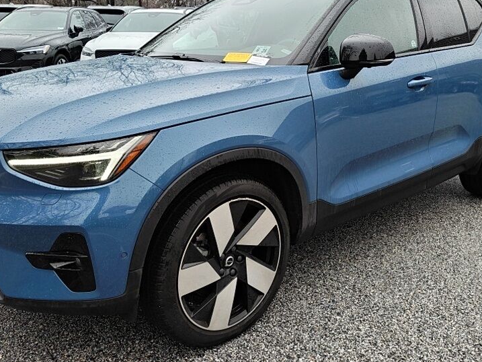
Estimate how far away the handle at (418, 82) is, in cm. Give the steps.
Opposite edges: (407, 86), (433, 79)
Physical size ≈ 14.8 cm
Size in the image = √((433 - 407)² + (86 - 79)²) = 27 px
Focal length ≈ 500 px
Depth = focal length · physical size / size in the image = 500 · 14.8 / 27 = 274.1 cm
